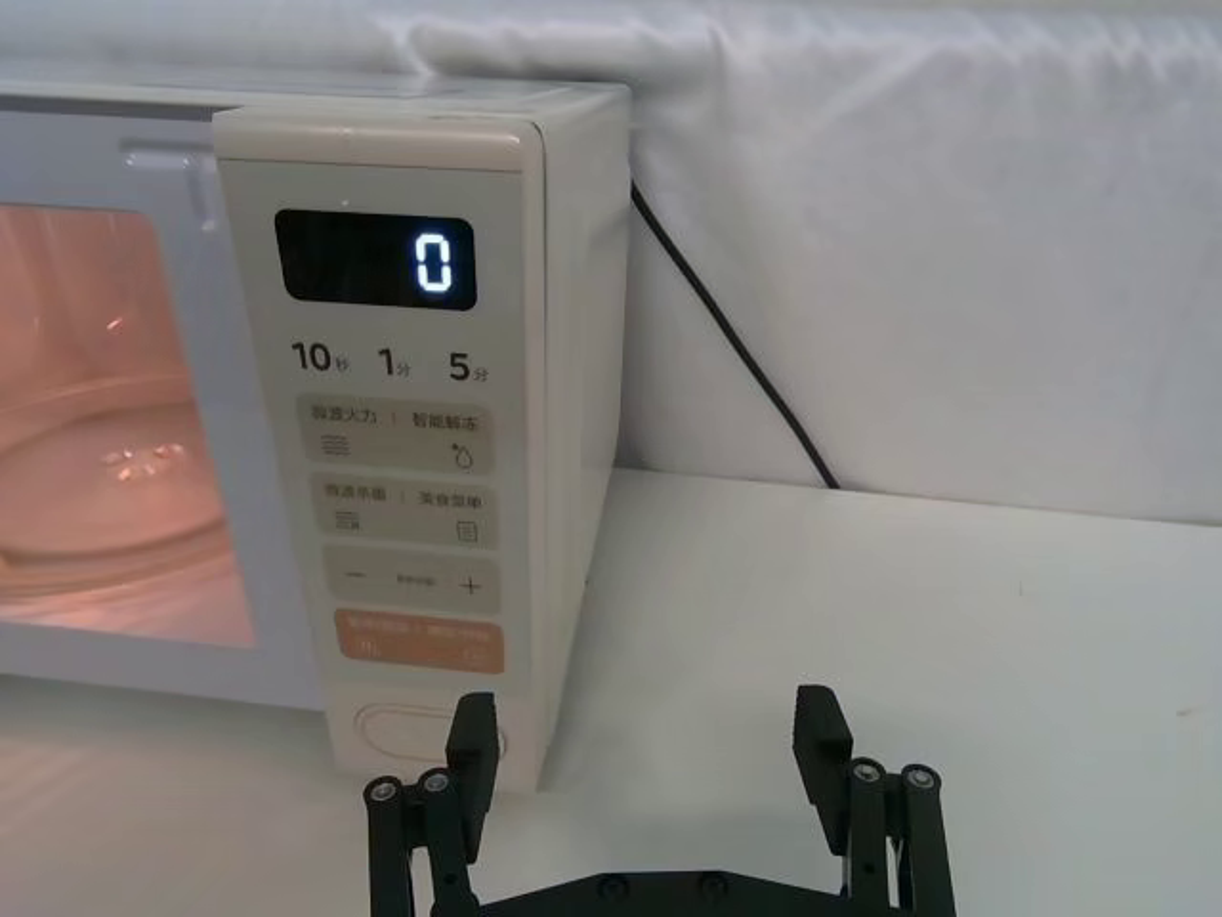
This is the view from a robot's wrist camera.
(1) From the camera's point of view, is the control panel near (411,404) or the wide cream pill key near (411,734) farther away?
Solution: the wide cream pill key
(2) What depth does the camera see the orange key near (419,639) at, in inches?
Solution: 10.1 inches
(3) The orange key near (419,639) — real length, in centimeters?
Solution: 5.8 centimeters
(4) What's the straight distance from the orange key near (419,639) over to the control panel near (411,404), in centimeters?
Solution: 8.8 centimeters
